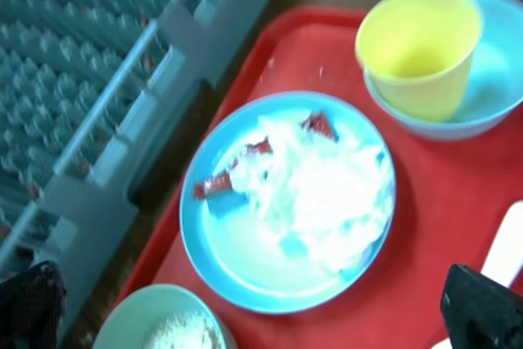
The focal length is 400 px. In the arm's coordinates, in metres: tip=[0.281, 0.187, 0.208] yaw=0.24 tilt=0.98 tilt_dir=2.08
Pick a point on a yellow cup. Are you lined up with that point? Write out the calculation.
Yellow cup: pixel (422, 27)
Spot straight below the gripper: (371, 327)
Error right in the image ≈ 0.070 m
Error up in the image ≈ 0.188 m
Image right, in the arm's axes = (cos(yaw), sin(yaw)) = (cos(0.24), sin(0.24)) = (0.971, 0.238)
Image up, in the arm's axes = (-sin(yaw), cos(yaw)) = (-0.238, 0.971)
Move = error right × image right + error up × image up = 0.070 × (0.971, 0.238) + 0.188 × (-0.238, 0.971) = (0.023, 0.199) m
New position = tip + move = (0.281, 0.187) + (0.023, 0.199) = (0.304, 0.386) m
Length of the move = √(0.023² + 0.199²) = 0.200 m
Lined up (within 0.02 m)? 0.200 ≥ 0.02, so no
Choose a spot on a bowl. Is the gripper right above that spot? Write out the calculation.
Bowl: pixel (512, 54)
Spot straight below the gripper: (371, 327)
Error right in the image ≈ 0.131 m
Error up in the image ≈ 0.181 m
Image right, in the arm's axes = (cos(yaw), sin(yaw)) = (cos(0.24), sin(0.24)) = (0.971, 0.238)
Image up, in the arm's axes = (-sin(yaw), cos(yaw)) = (-0.238, 0.971)
Move = error right × image right + error up × image up = 0.131 × (0.971, 0.238) + 0.181 × (-0.238, 0.971) = (0.084, 0.207) m
New position = tip + move = (0.281, 0.187) + (0.084, 0.207) = (0.365, 0.394) m
Length of the move = √(0.084² + 0.207²) = 0.223 m
Lined up (within 0.02 m)? 0.223 ≥ 0.02, so no
